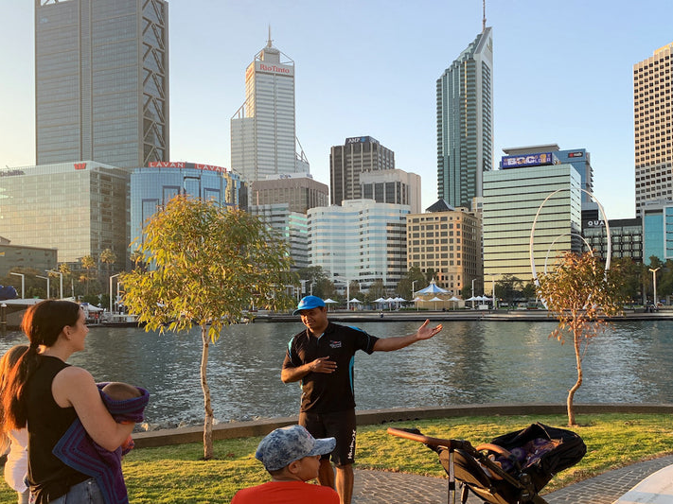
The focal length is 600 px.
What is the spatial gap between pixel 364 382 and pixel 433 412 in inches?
542

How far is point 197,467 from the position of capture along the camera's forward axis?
31.2 feet

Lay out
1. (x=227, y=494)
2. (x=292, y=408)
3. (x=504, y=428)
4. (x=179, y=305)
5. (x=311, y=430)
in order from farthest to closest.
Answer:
(x=292, y=408) → (x=504, y=428) → (x=179, y=305) → (x=227, y=494) → (x=311, y=430)

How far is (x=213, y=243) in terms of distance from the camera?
10371mm

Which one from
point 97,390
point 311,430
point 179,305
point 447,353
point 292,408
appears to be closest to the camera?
point 97,390

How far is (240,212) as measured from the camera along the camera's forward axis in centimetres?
1078

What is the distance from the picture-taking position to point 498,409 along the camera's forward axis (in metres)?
14.6

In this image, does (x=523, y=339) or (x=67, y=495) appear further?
(x=523, y=339)

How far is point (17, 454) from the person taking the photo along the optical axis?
5.19m

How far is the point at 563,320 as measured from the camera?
568 inches

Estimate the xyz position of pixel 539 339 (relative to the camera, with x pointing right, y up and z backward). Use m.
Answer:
(17.62, -7.67, -52.92)

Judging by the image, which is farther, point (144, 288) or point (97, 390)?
point (144, 288)

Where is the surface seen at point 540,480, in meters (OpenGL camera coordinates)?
(1.55, -1.74, -4.62)

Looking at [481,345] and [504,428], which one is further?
[481,345]

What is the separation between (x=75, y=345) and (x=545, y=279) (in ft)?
43.0

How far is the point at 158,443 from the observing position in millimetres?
11771

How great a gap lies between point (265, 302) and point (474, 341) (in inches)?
1720

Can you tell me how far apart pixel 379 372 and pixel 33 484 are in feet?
95.5

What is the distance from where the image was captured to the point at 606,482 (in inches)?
314

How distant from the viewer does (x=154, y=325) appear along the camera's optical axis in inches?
422

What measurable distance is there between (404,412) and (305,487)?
36.8 ft

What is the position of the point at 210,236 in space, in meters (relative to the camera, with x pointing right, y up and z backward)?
(-2.16, 0.26, -10.31)

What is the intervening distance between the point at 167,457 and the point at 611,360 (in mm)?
31937
